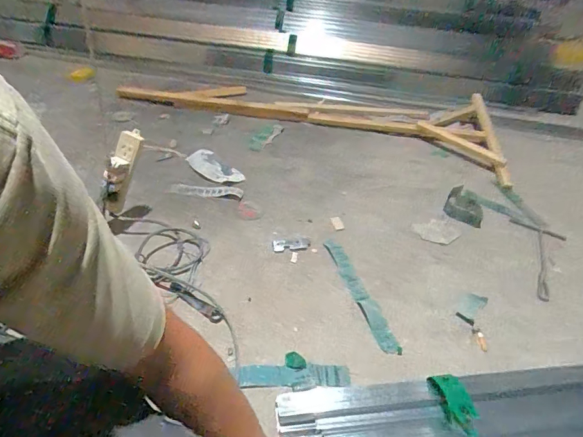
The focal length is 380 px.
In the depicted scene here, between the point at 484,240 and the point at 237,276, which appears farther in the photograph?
the point at 484,240

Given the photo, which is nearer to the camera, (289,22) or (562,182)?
(562,182)

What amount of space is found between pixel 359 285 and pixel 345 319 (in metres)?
0.109

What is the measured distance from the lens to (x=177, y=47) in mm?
1755

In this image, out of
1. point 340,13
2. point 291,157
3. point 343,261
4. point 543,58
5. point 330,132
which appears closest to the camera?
point 343,261

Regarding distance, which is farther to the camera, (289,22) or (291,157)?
(289,22)

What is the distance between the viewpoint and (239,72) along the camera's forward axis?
5.780 feet

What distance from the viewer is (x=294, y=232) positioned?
1.009 m

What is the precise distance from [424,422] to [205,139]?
42.73 inches

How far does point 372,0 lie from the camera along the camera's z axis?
2.014 metres

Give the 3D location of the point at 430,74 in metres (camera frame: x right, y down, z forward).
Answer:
(0.673, -0.695, 1.833)

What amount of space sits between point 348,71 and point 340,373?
1497mm

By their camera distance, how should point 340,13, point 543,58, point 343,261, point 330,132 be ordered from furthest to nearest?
point 340,13 → point 543,58 → point 330,132 → point 343,261

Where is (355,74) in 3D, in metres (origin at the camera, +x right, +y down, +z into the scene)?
(0.306, -0.690, 1.812)

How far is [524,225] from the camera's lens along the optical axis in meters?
1.105

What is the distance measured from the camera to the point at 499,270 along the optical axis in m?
0.953

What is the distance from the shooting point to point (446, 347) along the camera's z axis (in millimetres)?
773

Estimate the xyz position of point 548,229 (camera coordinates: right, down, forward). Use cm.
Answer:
(74.7, 3.3, 110.2)

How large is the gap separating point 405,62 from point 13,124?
6.361ft

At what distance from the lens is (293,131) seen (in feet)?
4.815

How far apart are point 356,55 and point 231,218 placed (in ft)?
3.974

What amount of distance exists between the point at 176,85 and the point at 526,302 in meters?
1.590

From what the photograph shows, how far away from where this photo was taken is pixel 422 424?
638 millimetres
